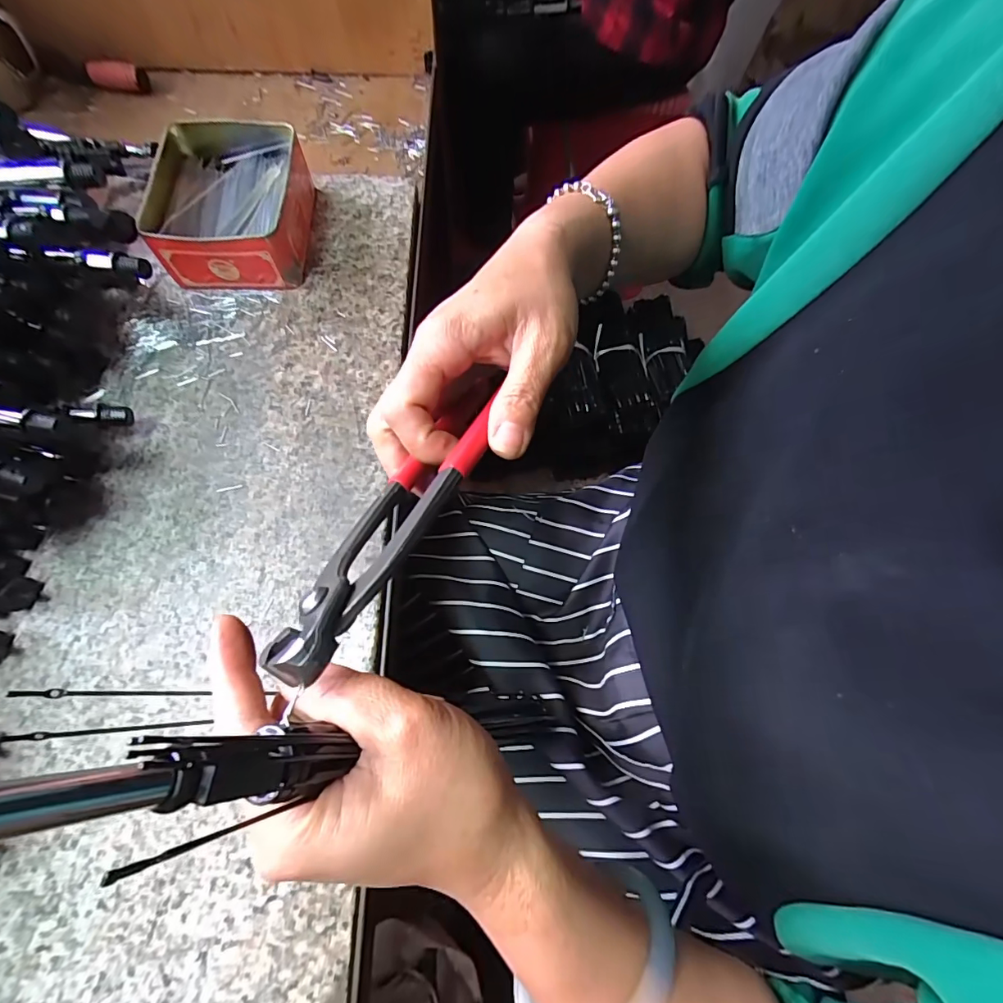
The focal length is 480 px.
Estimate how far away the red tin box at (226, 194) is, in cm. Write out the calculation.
Endpoints: (137, 212), (315, 211)
Real size ≈ 13.6 cm
Size in the image = sqrt((315 - 137)^2 + (212 - 211)^2) = 178 px
Depth = focal length * real size / size in the image = 480 * 13.6 / 178 = 36.7 cm
